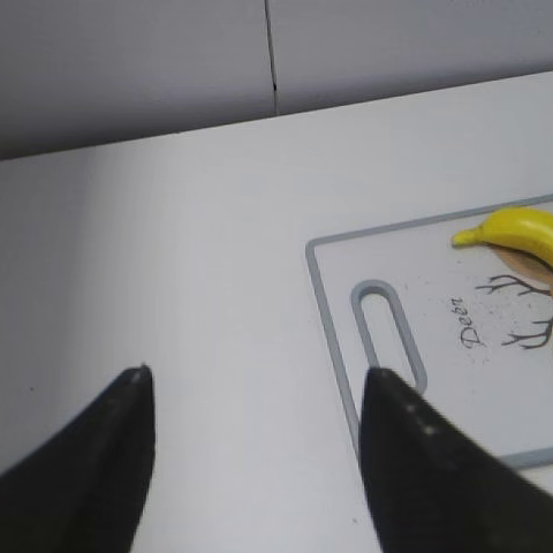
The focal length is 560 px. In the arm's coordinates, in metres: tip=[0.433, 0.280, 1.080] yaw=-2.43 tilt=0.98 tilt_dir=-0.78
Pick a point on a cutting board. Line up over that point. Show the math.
Cutting board: pixel (479, 325)
Spot straight below the gripper: below the picture
Gap right in the picture ≈ 0.149 m
Gap up in the picture ≈ 0.183 m
Picture right, in the arm's axes = (cos(yaw), sin(yaw)) = (cos(-2.43), sin(-2.43)) = (-0.757, -0.653)
Picture up, in the arm's axes = (-sin(yaw), cos(yaw)) = (0.653, -0.757)
Move = gap right × picture right + gap up × picture up = 0.149 × (-0.757, -0.653) + 0.183 × (0.653, -0.757) = (0.007, -0.236) m
Target = tip + move = (0.433, 0.280) + (0.007, -0.236) = (0.440, 0.044) m
Distance to move = √(0.007² + (-0.236)²) = 0.236 m
Lined up before the move (within 0.02 m)? 0.236 ≥ 0.02, so no
